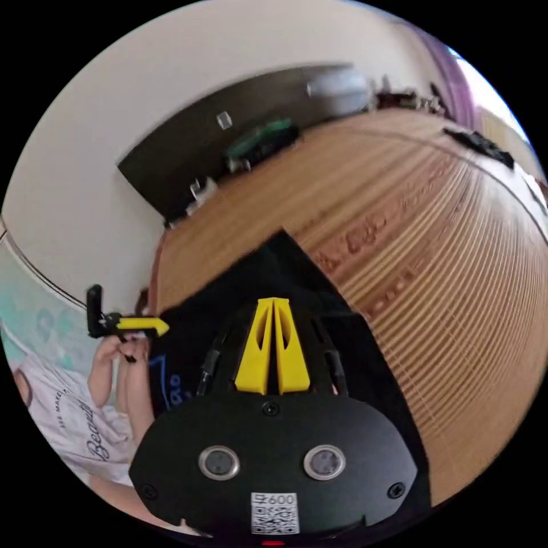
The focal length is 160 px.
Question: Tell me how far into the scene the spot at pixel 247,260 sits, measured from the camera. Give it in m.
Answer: approximately 0.310 m

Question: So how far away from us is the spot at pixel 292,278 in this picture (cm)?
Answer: approximately 24.1 cm

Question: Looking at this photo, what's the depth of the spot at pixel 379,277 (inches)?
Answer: approximately 7.7 in

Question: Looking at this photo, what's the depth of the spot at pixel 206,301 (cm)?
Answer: approximately 29.2 cm

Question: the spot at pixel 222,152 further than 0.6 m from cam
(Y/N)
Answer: Y

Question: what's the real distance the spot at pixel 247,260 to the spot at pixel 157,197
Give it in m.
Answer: approximately 1.423 m

